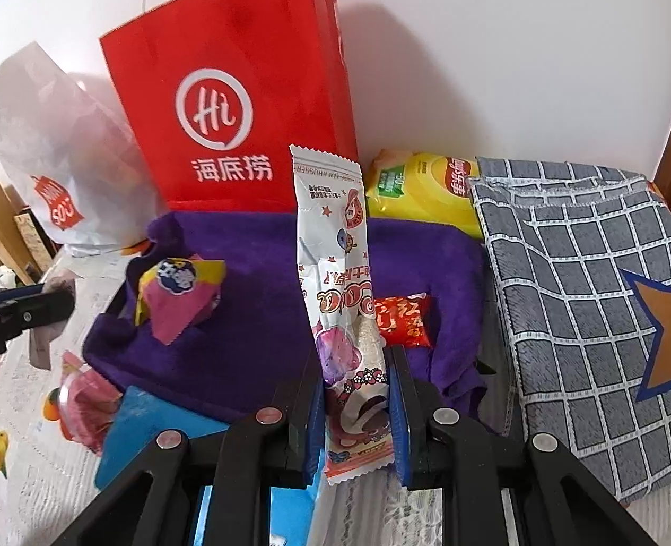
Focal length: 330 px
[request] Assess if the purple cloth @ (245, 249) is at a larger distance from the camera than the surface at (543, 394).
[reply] Yep.
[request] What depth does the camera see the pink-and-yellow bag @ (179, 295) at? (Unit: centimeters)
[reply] 24.1 cm.
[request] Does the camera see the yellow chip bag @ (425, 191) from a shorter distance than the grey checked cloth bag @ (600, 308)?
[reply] Nope.
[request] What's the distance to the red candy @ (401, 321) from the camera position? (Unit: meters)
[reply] 0.238 m.
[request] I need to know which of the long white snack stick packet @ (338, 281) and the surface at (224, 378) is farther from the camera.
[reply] The surface at (224, 378).
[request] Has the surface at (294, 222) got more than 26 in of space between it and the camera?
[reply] Nope.
